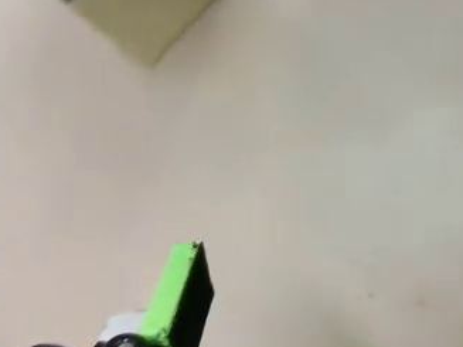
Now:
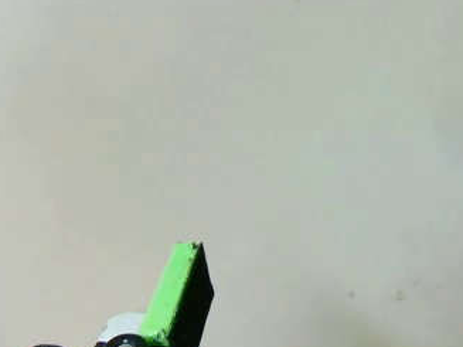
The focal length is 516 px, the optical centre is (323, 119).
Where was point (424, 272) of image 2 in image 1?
[431, 279]
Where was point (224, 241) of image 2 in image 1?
[233, 227]
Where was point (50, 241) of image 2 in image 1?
[54, 208]
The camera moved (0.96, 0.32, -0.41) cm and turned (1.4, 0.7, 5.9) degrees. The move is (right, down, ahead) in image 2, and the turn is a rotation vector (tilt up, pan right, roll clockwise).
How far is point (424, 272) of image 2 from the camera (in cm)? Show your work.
Match in image 1: (431, 279)
Lens distortion: too large to triangulate
Depth by eye ≈ 26.7 cm
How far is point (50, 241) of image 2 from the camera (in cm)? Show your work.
Match in image 1: (54, 208)
Lens distortion: too large to triangulate
Depth by eye ≈ 32.7 cm
